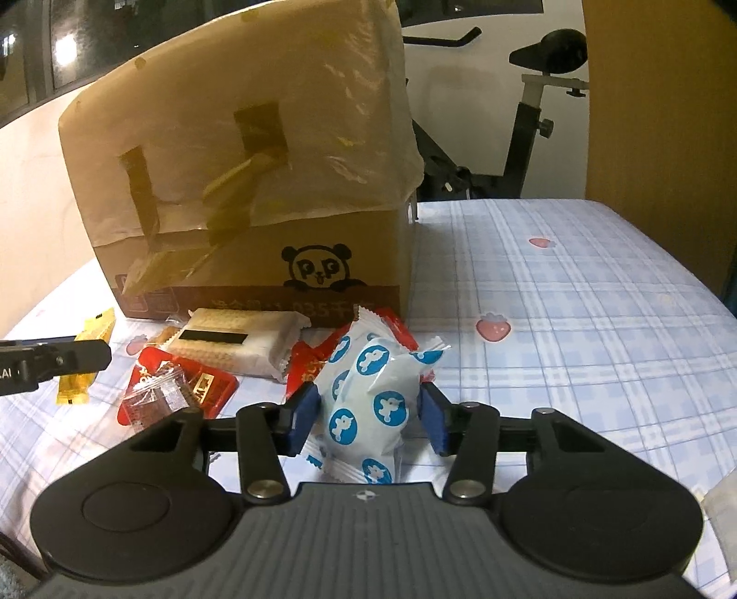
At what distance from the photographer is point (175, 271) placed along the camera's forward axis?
8.76 inches

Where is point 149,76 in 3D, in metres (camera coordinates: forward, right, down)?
(0.153, -0.141, -0.149)

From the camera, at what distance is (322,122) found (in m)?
0.17

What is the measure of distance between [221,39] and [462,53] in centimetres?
128.4

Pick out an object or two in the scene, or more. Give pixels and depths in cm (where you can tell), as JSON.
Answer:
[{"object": "tall cardboard box", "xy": [240, 161]}, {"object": "exercise bike", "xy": [530, 115], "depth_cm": 77.1}, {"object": "small clear-wrapped brown snack", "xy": [157, 401]}, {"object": "cracker pack", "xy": [240, 341], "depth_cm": 22.1}, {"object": "yellow packet", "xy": [95, 334]}]

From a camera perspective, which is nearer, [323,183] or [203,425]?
[203,425]

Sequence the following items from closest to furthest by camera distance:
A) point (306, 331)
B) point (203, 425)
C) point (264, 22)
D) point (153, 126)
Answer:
point (203, 425) < point (264, 22) < point (153, 126) < point (306, 331)

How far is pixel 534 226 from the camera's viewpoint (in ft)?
1.21

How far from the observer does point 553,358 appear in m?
0.20

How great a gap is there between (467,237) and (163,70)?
324 millimetres

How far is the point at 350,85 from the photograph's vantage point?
15.2 cm

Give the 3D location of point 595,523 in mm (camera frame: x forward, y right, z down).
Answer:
(42, 41, 38)

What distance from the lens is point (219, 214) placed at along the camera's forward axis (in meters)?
0.18

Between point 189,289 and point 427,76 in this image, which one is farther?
point 427,76

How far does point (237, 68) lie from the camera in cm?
15.0

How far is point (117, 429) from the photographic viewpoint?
0.18 metres

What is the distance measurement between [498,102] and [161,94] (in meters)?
1.26

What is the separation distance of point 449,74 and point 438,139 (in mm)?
288
